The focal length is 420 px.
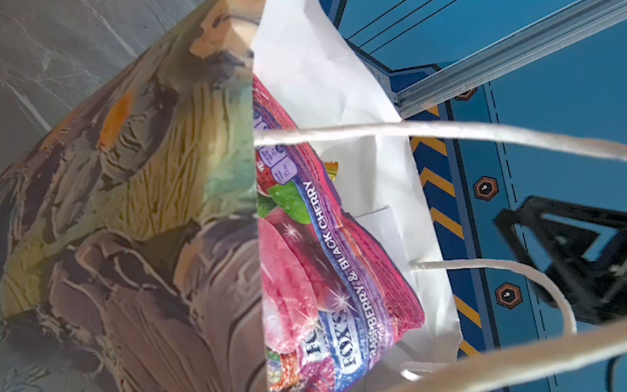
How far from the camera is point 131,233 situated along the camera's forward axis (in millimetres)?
96

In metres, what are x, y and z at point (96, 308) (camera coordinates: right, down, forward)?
(-0.057, 0.027, 0.100)

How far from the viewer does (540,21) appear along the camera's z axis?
2.736 ft

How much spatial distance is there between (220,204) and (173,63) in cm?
4.0

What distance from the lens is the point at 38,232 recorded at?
0.389ft

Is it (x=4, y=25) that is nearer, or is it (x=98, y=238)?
(x=98, y=238)

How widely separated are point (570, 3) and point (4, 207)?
0.90 m

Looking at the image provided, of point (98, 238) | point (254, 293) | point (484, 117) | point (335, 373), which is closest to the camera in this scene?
point (254, 293)

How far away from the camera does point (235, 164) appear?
0.08m

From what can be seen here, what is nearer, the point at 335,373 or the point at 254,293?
the point at 254,293

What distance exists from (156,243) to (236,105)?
0.03 m

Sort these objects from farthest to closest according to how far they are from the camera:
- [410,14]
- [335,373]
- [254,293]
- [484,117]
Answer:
[484,117] → [410,14] → [335,373] → [254,293]

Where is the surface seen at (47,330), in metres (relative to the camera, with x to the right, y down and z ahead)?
(-0.079, 0.037, 0.110)

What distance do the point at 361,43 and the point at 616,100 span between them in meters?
0.42

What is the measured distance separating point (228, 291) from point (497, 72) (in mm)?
913

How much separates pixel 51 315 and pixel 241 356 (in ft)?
0.23

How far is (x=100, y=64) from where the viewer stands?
373 mm

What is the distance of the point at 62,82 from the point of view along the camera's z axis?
13.31 inches

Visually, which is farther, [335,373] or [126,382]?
[335,373]

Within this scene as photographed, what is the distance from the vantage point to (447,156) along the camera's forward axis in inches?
36.58

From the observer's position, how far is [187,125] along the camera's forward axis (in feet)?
0.30

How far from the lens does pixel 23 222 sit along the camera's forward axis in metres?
0.13

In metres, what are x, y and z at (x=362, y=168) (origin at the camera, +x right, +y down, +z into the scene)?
(0.024, -0.012, 0.232)
